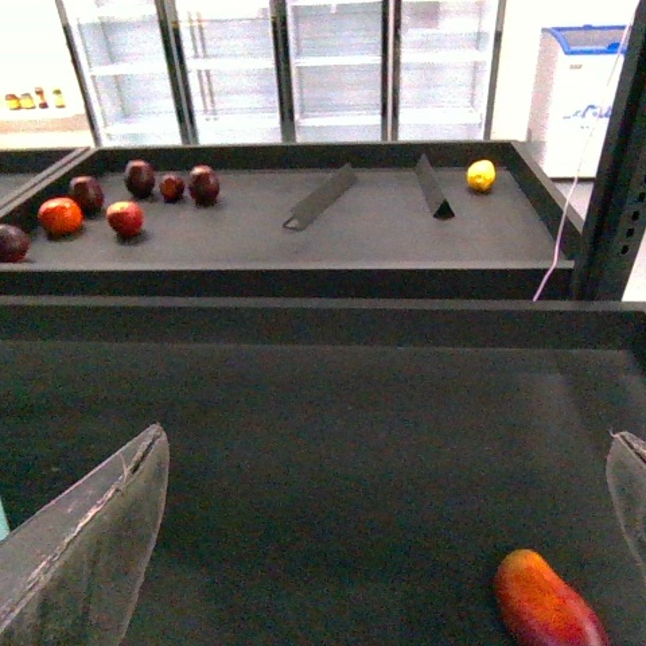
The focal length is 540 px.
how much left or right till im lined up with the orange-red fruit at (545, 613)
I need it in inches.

Right: 6.0 in

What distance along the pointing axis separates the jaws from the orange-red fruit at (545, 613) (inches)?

~7.1 in

